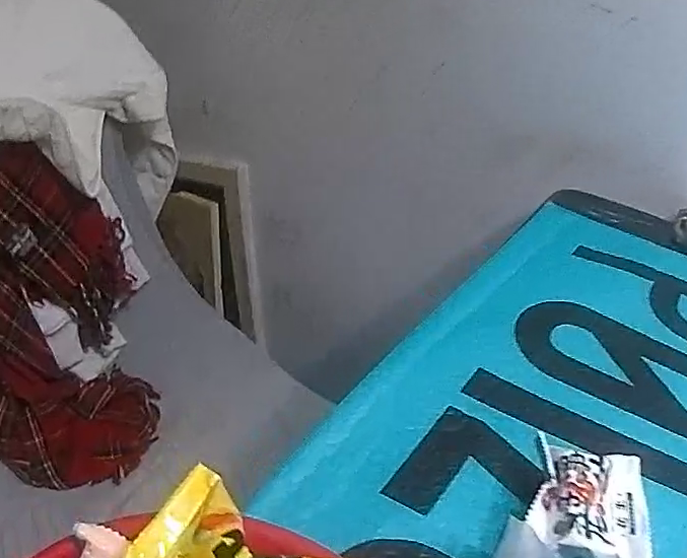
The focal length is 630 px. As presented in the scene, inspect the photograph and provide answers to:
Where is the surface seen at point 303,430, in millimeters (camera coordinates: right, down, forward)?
(-47, 176, 714)

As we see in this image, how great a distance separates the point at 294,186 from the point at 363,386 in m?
0.547

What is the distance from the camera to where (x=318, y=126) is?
782 mm

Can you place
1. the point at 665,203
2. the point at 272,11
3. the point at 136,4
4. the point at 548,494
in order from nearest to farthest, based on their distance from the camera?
the point at 548,494
the point at 665,203
the point at 272,11
the point at 136,4

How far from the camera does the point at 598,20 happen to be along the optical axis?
21.26 inches

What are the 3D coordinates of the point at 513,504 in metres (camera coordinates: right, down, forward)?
(0.081, 0.105, 0.273)

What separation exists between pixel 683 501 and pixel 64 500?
615 mm

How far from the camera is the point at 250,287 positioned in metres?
0.982

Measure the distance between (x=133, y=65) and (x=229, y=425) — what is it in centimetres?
45.7

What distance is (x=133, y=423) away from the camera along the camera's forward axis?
2.265ft

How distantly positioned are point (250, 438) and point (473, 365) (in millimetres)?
416

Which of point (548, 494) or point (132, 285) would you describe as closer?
point (548, 494)

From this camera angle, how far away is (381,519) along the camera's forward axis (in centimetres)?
26.7

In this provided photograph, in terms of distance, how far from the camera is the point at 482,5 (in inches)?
23.60

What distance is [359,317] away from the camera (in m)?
0.894

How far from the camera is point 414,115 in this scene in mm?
702

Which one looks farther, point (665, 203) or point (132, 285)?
point (132, 285)

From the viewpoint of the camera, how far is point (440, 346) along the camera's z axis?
1.222ft

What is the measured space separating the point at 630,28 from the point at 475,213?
0.283 meters

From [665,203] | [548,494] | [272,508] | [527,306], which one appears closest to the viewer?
[548,494]

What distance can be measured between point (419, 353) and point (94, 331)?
0.493 m

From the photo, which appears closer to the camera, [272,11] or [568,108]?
[568,108]

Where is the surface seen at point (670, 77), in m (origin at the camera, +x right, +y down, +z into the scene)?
(0.298, -0.214, 0.523)
